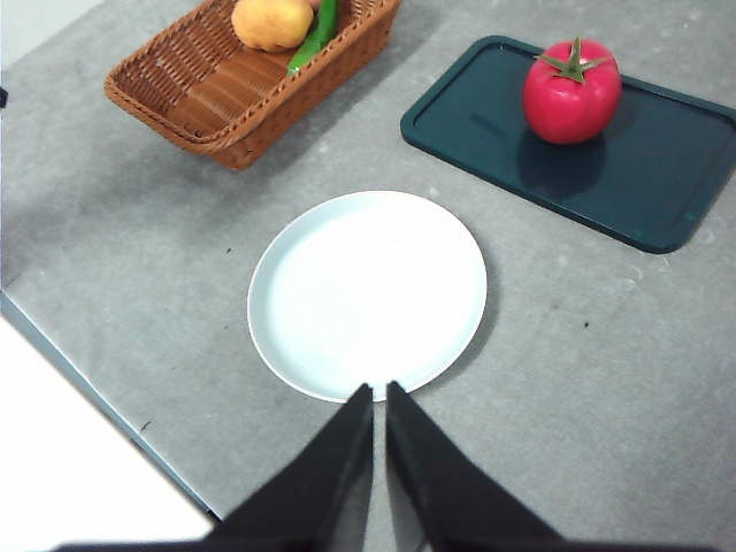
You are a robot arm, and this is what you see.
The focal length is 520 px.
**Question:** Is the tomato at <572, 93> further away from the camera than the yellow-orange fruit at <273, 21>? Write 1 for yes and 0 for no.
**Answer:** 0

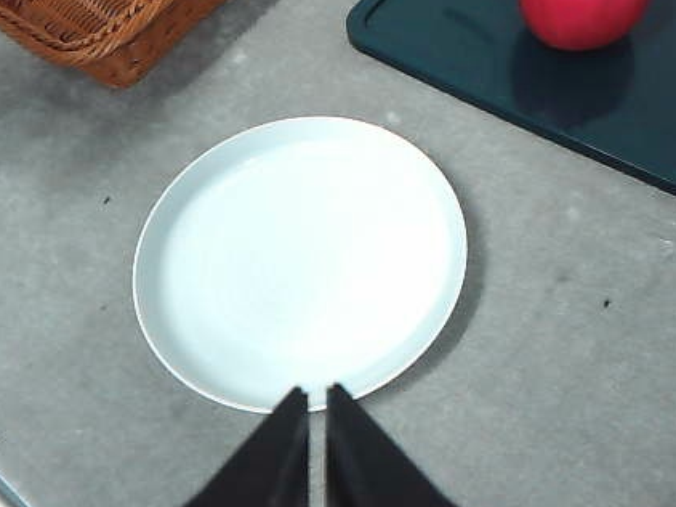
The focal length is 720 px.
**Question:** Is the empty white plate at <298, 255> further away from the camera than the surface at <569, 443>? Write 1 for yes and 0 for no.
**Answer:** 1

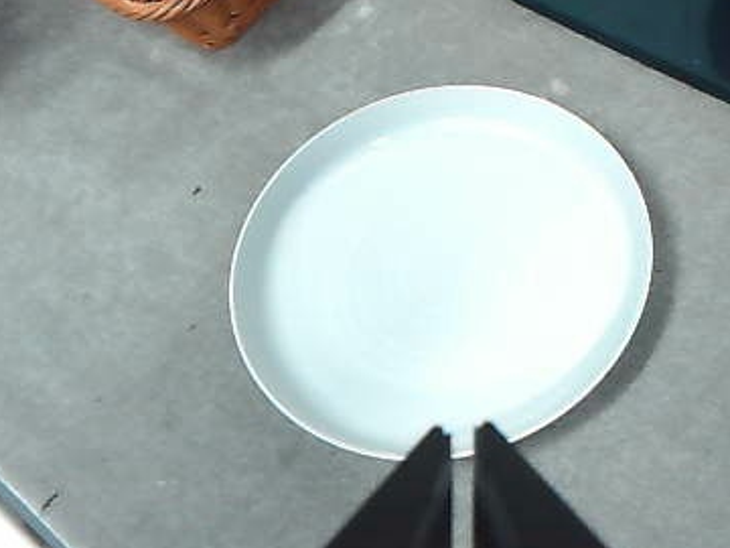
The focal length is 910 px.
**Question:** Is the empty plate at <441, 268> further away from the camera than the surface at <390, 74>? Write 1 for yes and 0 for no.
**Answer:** 0

